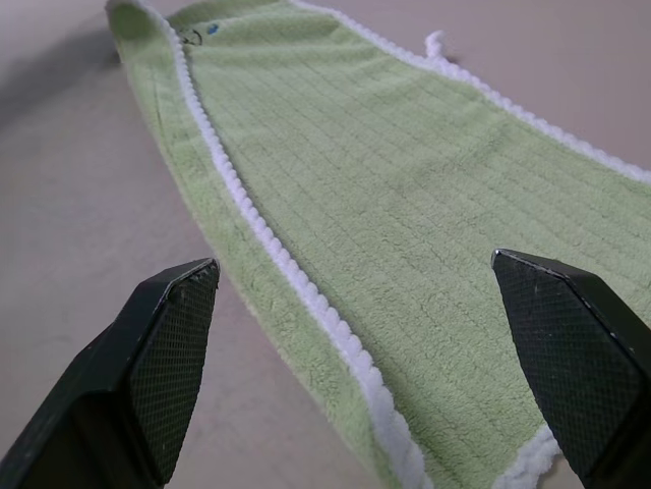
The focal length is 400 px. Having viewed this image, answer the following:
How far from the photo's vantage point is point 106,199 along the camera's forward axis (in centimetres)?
26.6

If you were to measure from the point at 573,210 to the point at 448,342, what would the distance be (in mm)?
104

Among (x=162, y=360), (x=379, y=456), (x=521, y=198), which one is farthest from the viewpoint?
(x=521, y=198)

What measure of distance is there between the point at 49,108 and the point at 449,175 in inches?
13.17

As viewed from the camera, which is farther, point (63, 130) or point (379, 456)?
point (63, 130)

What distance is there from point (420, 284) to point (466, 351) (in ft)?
0.124

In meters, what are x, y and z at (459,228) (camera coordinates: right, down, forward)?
(0.073, -0.007, 0.211)

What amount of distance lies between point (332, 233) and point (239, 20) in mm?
264

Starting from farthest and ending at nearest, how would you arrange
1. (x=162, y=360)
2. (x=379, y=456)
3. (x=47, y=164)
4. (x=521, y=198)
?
1. (x=47, y=164)
2. (x=521, y=198)
3. (x=379, y=456)
4. (x=162, y=360)

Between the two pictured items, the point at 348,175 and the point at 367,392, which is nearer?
the point at 367,392

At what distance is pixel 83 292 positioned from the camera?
22.6 centimetres

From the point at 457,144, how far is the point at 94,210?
9.33 inches

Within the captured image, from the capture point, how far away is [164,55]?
356 mm

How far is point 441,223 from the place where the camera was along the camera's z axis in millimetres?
215

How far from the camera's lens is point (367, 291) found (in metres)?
0.196

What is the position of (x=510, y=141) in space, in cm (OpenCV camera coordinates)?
(11.7, -6.3, 24.7)

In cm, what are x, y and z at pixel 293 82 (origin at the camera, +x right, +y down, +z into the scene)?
(-2.0, -12.4, 31.1)

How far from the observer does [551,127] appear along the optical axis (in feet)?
0.816

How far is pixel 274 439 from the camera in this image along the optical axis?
0.168 meters

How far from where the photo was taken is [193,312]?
8.3cm

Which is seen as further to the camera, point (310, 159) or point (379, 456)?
point (310, 159)

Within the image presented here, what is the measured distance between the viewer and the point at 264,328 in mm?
197

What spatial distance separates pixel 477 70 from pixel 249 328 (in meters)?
0.245
